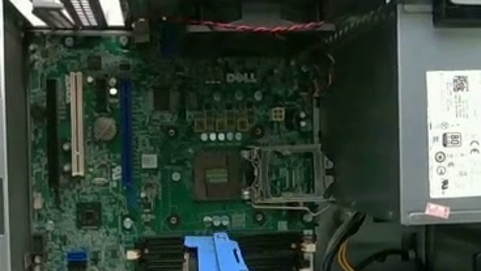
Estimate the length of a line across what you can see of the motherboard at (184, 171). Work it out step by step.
Physical size ~ 24.7 cm
Edge pixels: (32, 175), (327, 169)
Size in the image = sqrt((327 - 32)**2 + (175 - 169)**2) = 295 px
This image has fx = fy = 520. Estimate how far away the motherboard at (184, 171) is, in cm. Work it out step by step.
Depth = focal length * physical size / size in the image = 520 * 24.7 / 295 = 43.5 cm
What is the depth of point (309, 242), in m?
0.439
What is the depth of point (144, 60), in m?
0.440
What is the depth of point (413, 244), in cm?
47.2
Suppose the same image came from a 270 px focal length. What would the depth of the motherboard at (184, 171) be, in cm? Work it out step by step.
Depth = focal length * physical size / size in the image = 270 * 24.7 / 295 = 22.6 cm
